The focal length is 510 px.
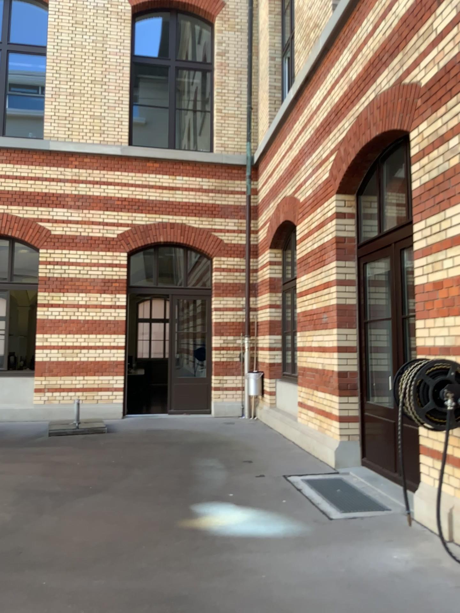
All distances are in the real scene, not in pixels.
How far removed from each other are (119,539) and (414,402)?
7.38 feet

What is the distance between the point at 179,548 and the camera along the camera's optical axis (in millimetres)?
3426

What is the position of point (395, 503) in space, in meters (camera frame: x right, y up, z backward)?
(1.39, -1.67, -4.29)

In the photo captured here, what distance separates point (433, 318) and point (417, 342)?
0.29 meters

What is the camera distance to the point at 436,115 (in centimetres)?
384

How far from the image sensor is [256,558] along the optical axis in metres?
3.25

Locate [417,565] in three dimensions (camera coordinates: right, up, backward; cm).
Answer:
(113, -159, -310)

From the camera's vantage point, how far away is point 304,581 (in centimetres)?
293

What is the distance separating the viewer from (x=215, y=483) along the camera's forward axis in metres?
4.90

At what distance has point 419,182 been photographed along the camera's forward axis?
159 inches

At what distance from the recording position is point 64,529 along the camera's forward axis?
379 cm

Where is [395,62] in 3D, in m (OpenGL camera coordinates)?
(1.47, 2.17, -4.55)

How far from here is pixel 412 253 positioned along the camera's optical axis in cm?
417

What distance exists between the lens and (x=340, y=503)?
4305mm
